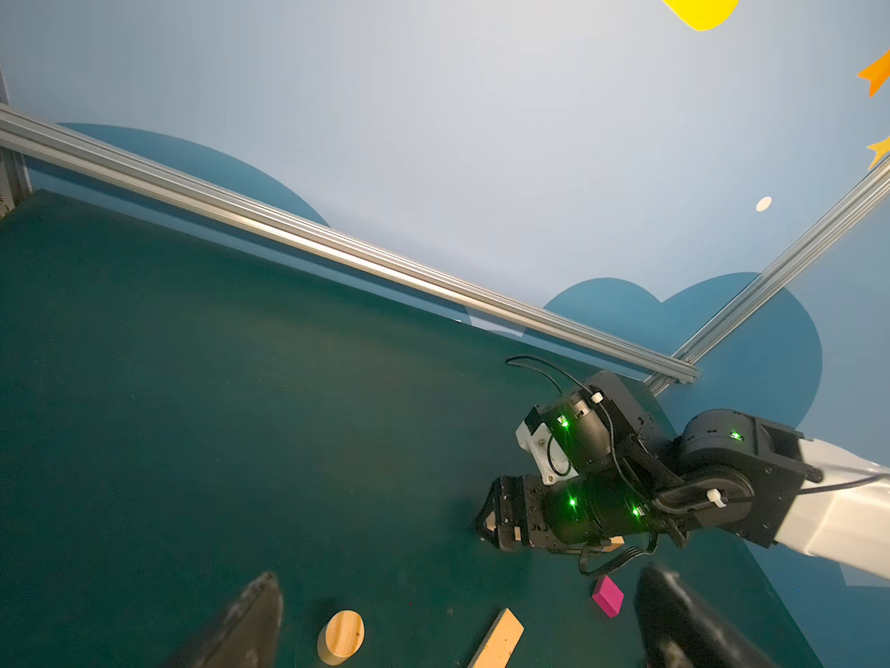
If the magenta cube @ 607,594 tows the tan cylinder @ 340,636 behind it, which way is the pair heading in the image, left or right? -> right
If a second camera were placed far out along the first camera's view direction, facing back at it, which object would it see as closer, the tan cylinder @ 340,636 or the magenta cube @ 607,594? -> the magenta cube
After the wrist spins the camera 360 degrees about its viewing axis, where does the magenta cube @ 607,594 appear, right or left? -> right
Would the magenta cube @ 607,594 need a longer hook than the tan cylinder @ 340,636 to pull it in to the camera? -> yes
